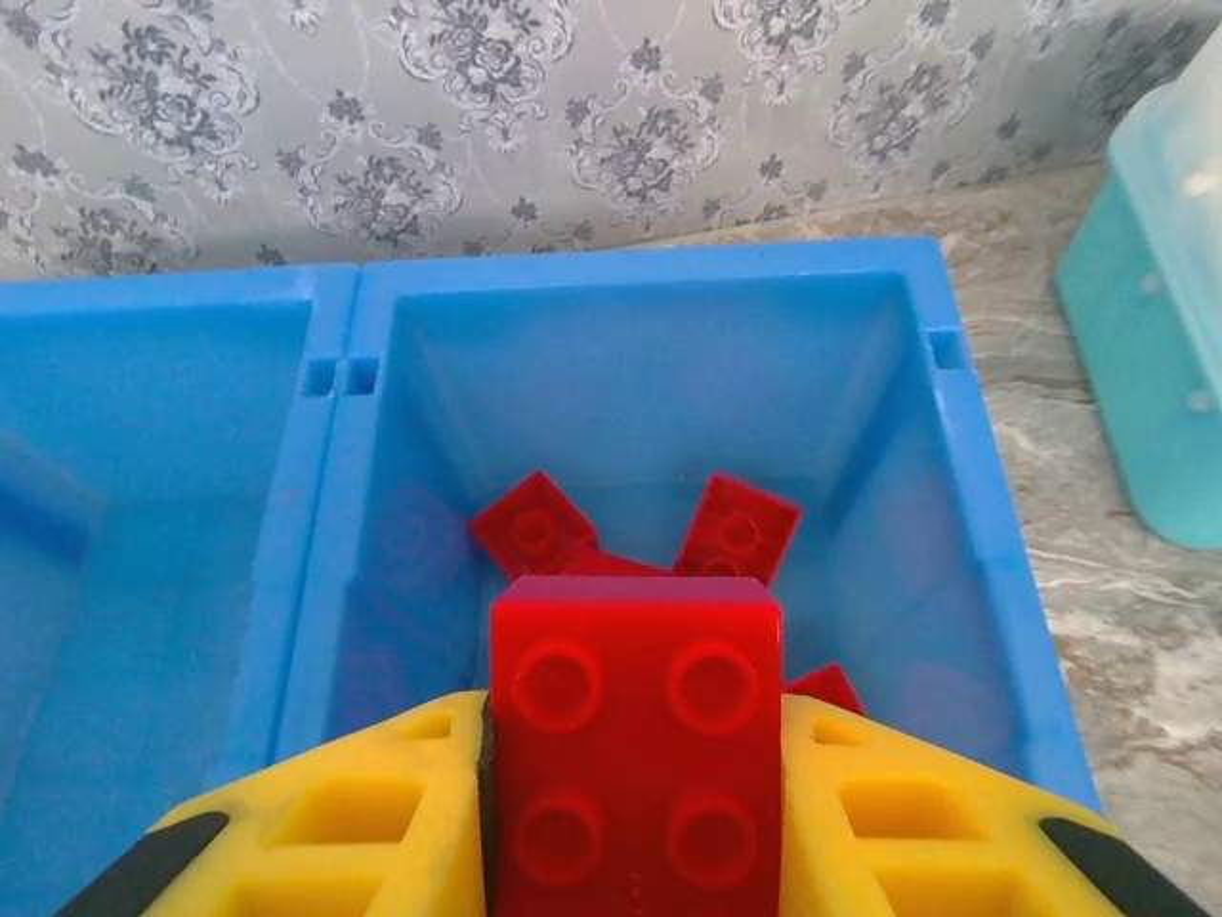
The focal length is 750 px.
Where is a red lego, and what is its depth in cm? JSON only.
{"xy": [634, 686], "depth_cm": 7.2}
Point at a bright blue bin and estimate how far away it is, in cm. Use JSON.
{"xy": [167, 402], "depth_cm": 23.4}
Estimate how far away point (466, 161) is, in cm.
31.0
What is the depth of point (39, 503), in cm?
25.8
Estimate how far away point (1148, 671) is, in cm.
24.8
